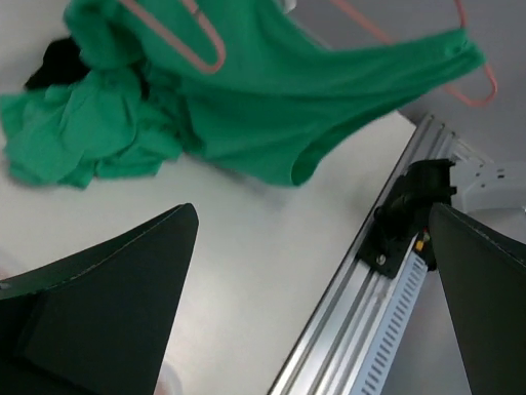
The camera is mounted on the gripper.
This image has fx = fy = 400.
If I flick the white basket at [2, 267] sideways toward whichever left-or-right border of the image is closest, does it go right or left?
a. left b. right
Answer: a
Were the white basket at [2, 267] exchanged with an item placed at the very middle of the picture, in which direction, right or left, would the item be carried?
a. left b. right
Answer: a
